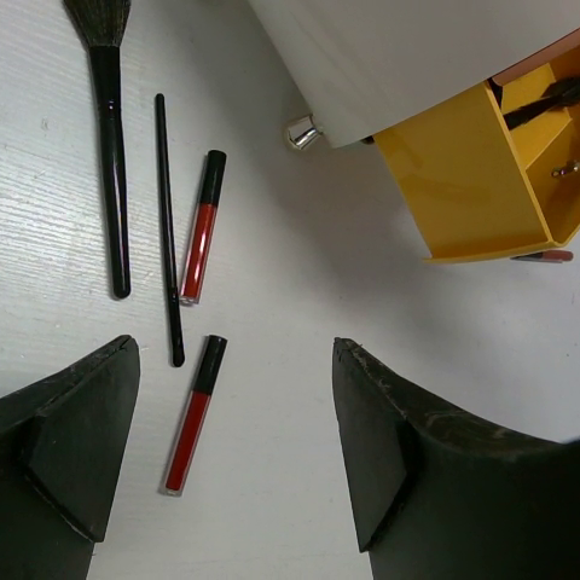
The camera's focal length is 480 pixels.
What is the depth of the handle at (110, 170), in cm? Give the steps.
Physical size ≈ 15.1 cm
Edges: (104, 47), (118, 298)
Size in the image = √((118 - 104)² + (298 - 47)²) = 251 px
Depth = focal length · physical size / size in the image = 480 · 15.1 / 251 = 28.9 cm
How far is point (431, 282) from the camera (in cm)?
43.5
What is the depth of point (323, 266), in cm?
37.3
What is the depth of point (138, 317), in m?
0.298
